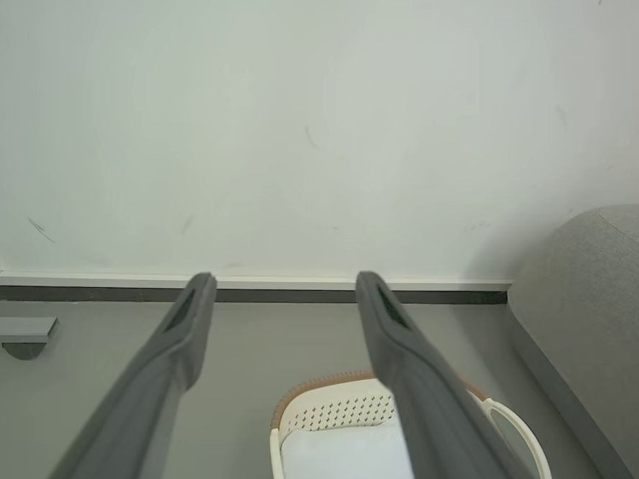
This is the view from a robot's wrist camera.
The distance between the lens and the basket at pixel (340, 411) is 48.8 cm.
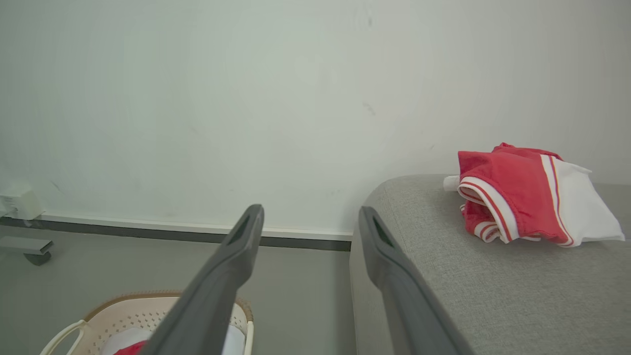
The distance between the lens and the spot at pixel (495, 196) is 25.6 cm.
